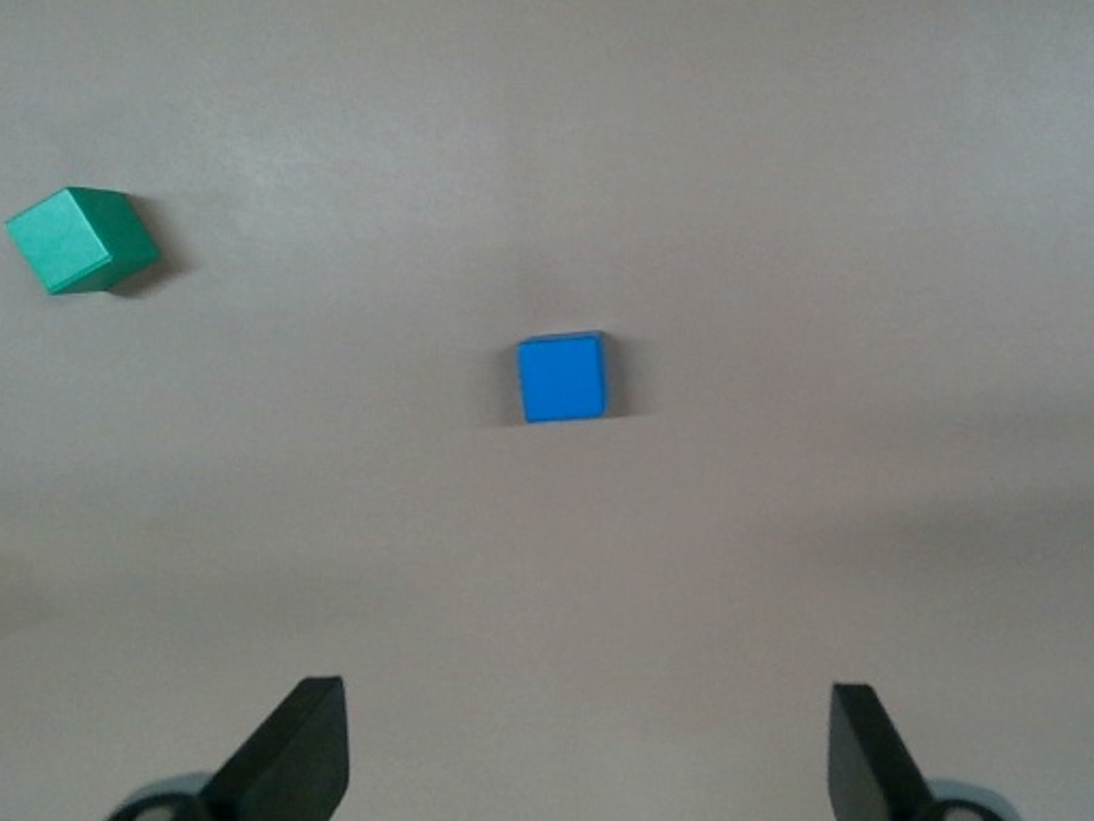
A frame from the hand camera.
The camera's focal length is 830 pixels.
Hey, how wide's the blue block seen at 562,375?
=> 5.5 cm
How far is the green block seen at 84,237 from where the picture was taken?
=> 48.4 cm
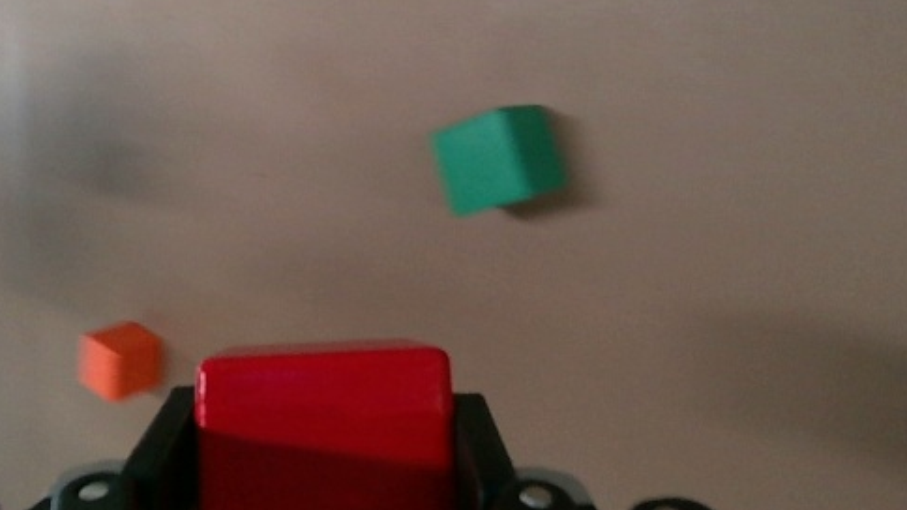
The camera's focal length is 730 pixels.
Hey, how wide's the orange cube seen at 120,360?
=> 8.3 cm
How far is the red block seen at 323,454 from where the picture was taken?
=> 13.5 cm
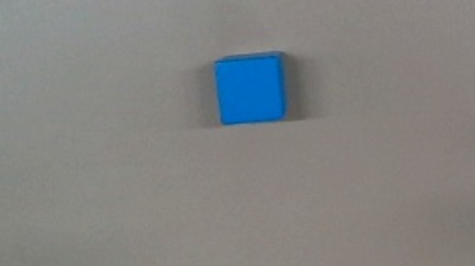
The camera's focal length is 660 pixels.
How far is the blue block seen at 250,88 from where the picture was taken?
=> 49.9 cm
